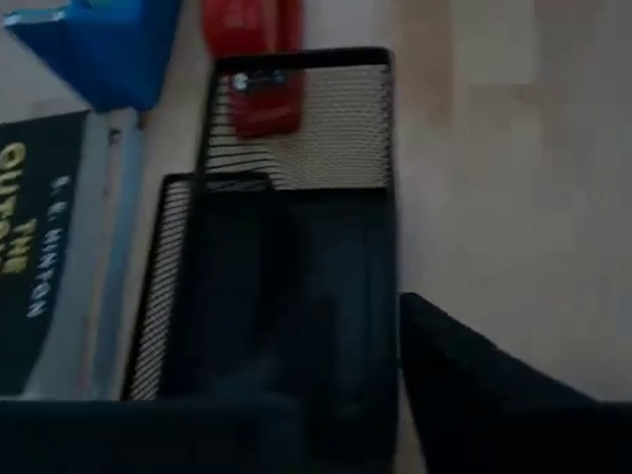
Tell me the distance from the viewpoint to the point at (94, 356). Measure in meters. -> Somewhere near 0.194 meters.
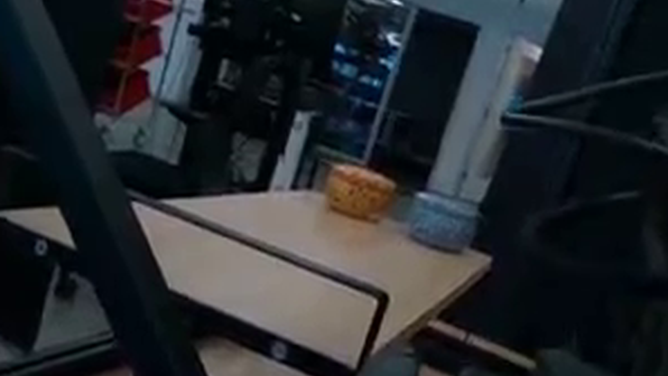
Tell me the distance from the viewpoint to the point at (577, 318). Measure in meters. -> Somewhere near 1.079 meters.
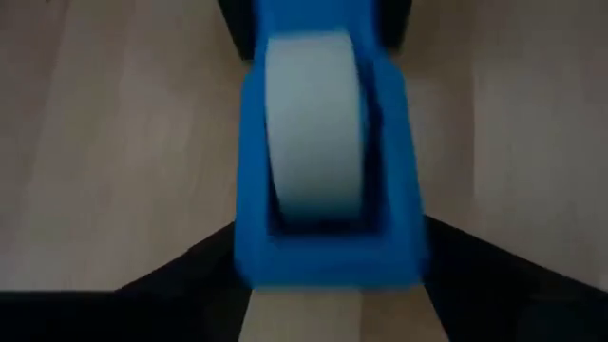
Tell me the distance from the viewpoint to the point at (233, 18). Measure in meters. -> Somewhere near 0.114 meters.
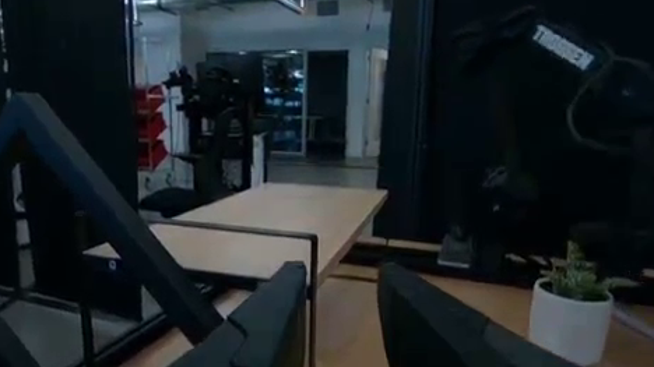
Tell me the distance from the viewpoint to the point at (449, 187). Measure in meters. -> Somewhere near 1.162 meters.
